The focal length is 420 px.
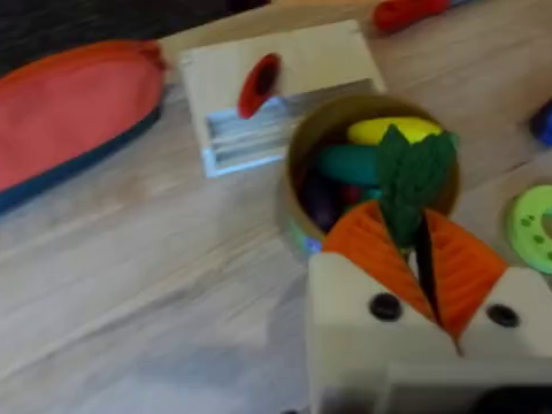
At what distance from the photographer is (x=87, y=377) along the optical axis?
1.127 ft

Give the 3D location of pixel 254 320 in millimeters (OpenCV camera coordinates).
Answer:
(-18, 99, 368)

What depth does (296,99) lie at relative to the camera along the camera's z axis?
0.422m

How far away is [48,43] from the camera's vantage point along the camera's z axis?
168.3 centimetres

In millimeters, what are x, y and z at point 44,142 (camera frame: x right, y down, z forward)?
(-201, -56, 374)

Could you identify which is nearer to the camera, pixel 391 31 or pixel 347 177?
pixel 347 177

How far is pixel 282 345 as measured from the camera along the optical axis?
35.9 cm

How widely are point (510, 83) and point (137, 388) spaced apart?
0.525 meters

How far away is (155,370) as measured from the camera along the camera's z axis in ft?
1.139

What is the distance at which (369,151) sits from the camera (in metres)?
0.342

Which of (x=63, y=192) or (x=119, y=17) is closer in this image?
(x=63, y=192)

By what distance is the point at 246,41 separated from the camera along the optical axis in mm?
451

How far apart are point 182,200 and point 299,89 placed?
0.529ft

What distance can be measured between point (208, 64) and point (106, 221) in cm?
18.5

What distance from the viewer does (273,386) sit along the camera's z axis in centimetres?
34.4

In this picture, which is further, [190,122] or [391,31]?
[391,31]

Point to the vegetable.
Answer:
[412,182]

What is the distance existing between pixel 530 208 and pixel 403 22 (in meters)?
0.282
